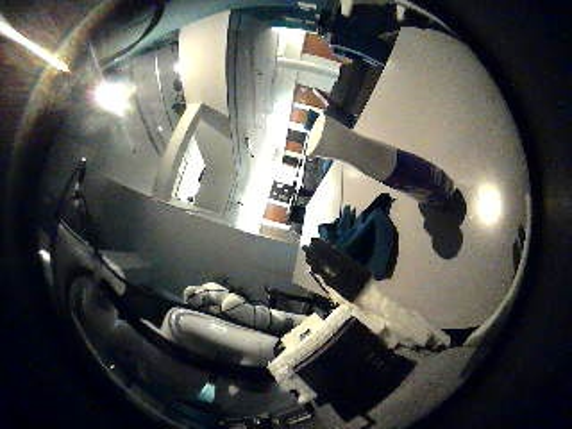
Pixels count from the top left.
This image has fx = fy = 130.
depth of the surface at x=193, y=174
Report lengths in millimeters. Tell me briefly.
The range from the camera to the surface at x=193, y=174 is 3272 mm.

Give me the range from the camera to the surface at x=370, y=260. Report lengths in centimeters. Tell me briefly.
The estimated depth of the surface at x=370, y=260 from the camera is 29.3 cm.

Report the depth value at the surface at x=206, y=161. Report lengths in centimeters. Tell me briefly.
Seen from the camera, the surface at x=206, y=161 lies at a depth of 295.9 cm.

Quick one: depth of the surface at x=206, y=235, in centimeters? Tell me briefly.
The depth of the surface at x=206, y=235 is 206.2 cm.

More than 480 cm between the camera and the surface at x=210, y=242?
no

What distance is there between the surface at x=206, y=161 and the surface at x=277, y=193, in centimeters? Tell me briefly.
Measured in 3D, the distance from the surface at x=206, y=161 to the surface at x=277, y=193 is 241.2 cm.

